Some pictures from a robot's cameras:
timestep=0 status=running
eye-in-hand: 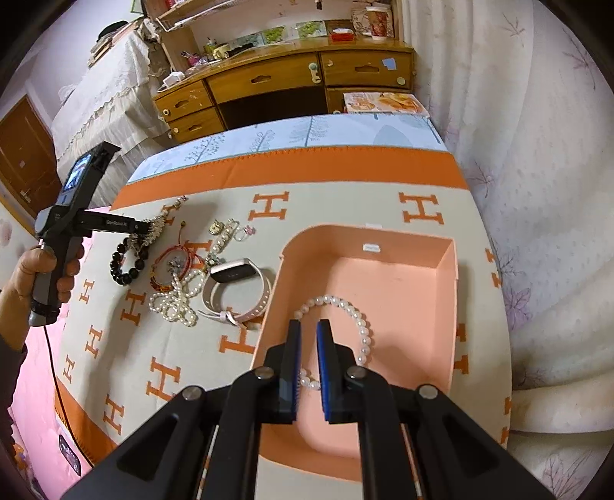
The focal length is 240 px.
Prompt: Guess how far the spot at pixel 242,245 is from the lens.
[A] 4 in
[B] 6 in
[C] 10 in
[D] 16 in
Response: [C] 10 in

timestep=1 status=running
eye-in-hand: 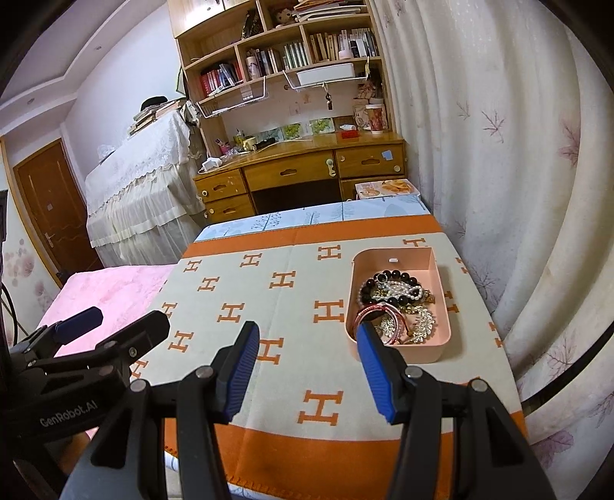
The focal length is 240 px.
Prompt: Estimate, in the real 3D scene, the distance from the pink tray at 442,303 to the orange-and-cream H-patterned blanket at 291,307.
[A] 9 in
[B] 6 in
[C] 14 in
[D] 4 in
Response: [A] 9 in

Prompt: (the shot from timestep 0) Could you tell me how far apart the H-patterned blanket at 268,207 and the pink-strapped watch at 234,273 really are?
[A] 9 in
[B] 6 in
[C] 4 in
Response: [C] 4 in

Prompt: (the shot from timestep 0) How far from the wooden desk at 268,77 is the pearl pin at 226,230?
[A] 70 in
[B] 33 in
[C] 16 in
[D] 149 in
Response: [B] 33 in

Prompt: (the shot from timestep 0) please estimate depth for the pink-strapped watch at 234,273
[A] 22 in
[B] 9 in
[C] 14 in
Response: [B] 9 in

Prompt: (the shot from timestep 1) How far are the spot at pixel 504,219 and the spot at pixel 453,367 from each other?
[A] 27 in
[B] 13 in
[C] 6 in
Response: [B] 13 in

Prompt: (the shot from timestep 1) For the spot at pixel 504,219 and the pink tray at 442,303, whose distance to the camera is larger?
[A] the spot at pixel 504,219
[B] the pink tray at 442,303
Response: [A] the spot at pixel 504,219

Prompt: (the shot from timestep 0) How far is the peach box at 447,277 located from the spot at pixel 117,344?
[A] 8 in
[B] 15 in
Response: [B] 15 in

